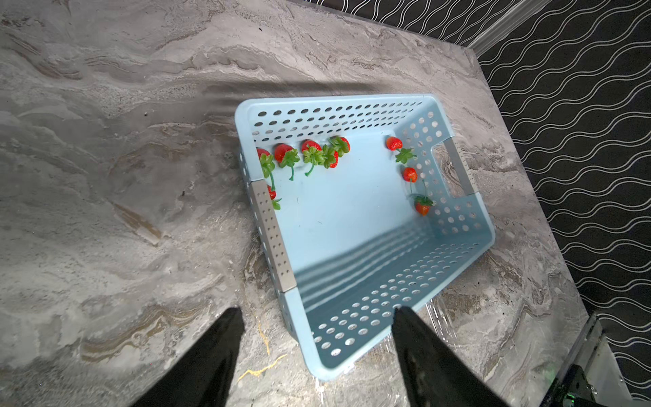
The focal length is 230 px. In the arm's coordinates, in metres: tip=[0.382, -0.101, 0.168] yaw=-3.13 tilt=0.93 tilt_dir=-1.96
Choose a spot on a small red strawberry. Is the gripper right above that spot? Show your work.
Small red strawberry: at (410, 175)
Spot straight below the gripper: (248, 300)
Offset right in the picture ≈ 0.234 m
Offset up in the picture ≈ 0.169 m
Picture right, in the arm's axes = (cos(yaw), sin(yaw)) = (cos(-3.13), sin(-3.13)) = (-1.000, -0.012)
Picture up, in the arm's axes = (-sin(yaw), cos(yaw)) = (0.012, -1.000)
Move = offset right × picture right + offset up × picture up = 0.234 × (-1.000, -0.012) + 0.169 × (0.012, -1.000) = (-0.232, -0.172) m
Target = tip + move = (0.382, -0.101) + (-0.232, -0.172) = (0.150, -0.273) m
Length of the move = √((-0.232)² + (-0.172)²) = 0.289 m
Lined up (within 0.02 m)? 0.289 ≥ 0.02, so no
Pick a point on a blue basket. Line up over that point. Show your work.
Blue basket: at (360, 257)
Spot straight below the gripper: (248, 300)
Offset right in the picture ≈ 0.137 m
Offset up in the picture ≈ 0.045 m
Picture right, in the arm's axes = (cos(yaw), sin(yaw)) = (cos(-3.13), sin(-3.13)) = (-1.000, -0.012)
Picture up, in the arm's axes = (-sin(yaw), cos(yaw)) = (0.012, -1.000)
Move = offset right × picture right + offset up × picture up = 0.137 × (-1.000, -0.012) + 0.045 × (0.012, -1.000) = (-0.136, -0.047) m
Target = tip + move = (0.382, -0.101) + (-0.136, -0.047) = (0.246, -0.148) m
Length of the move = √((-0.136)² + (-0.047)²) = 0.144 m
Lined up already (within 0.02 m)? 0.144 ≥ 0.02, so no
